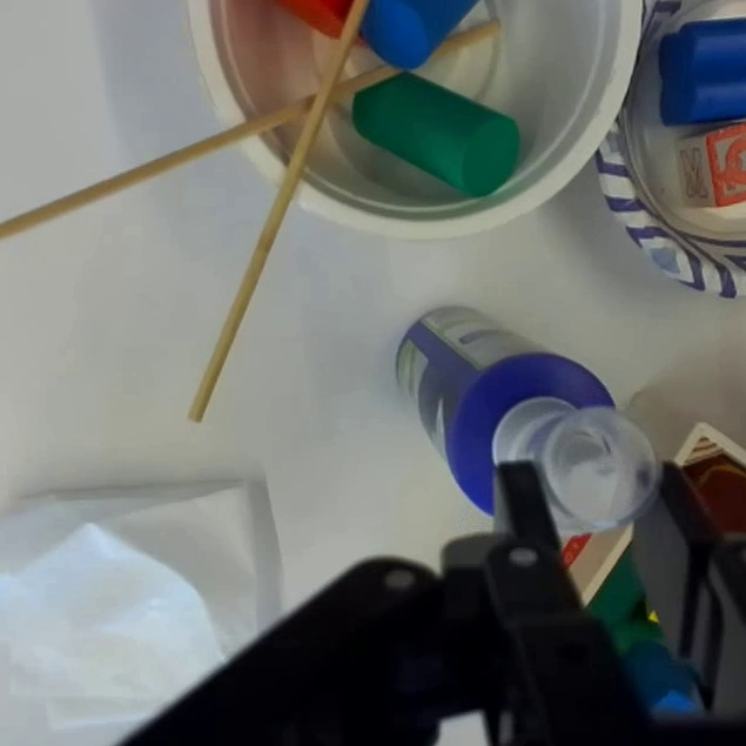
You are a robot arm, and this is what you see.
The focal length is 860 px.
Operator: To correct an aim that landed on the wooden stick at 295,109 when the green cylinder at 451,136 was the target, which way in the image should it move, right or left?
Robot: right
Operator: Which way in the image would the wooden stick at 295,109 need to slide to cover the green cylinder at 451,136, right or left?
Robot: right
